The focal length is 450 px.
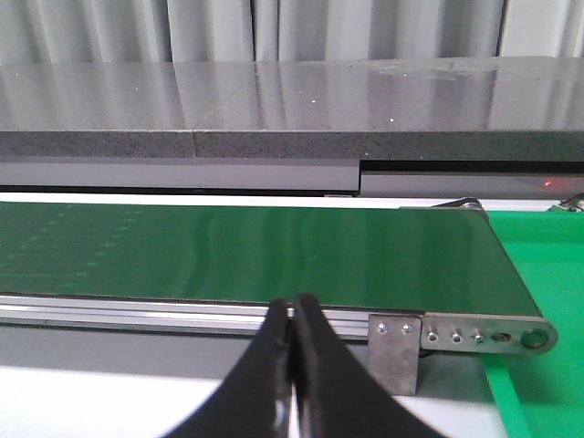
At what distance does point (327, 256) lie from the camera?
350 millimetres

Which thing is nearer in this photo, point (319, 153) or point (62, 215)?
point (62, 215)

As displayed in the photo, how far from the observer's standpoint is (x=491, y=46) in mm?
1024

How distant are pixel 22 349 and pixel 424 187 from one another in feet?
1.556

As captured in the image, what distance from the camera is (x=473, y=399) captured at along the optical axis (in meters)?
0.308

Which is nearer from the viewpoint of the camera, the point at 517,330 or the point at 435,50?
the point at 517,330

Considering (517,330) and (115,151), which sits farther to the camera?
(115,151)

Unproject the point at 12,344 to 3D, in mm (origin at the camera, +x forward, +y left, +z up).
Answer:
(374, 235, -112)

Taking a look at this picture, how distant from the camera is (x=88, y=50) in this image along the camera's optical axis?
112.2 centimetres

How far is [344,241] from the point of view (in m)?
0.370

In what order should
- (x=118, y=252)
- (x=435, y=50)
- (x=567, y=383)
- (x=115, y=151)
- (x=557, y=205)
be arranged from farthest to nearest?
(x=435, y=50), (x=115, y=151), (x=557, y=205), (x=118, y=252), (x=567, y=383)

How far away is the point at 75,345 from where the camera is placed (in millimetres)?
372

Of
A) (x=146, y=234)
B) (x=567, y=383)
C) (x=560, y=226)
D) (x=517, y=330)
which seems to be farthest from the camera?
(x=560, y=226)

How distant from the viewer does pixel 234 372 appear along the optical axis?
8.0 cm

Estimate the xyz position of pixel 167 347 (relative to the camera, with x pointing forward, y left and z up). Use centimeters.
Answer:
(36.6, 10.4, -11.2)

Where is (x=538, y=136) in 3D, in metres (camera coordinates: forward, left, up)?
(0.533, -0.288, 0.086)

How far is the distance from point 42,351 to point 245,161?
32.8 cm

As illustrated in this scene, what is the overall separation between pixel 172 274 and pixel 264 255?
72mm

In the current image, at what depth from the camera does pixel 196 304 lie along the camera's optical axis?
310 millimetres

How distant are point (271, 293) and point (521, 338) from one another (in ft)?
0.528

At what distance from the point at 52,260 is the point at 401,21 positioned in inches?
35.94

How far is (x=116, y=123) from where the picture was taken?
0.614 m

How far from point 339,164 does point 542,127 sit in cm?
24.6
